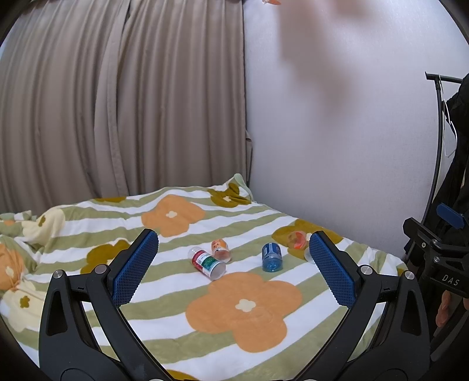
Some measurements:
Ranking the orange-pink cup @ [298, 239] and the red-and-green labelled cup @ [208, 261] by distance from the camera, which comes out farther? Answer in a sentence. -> Between the orange-pink cup @ [298, 239] and the red-and-green labelled cup @ [208, 261], the more distant from the lens is the orange-pink cup.
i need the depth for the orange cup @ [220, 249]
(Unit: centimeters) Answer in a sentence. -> Along the camera's viewing axis, the orange cup @ [220, 249] is 52.4 cm out.
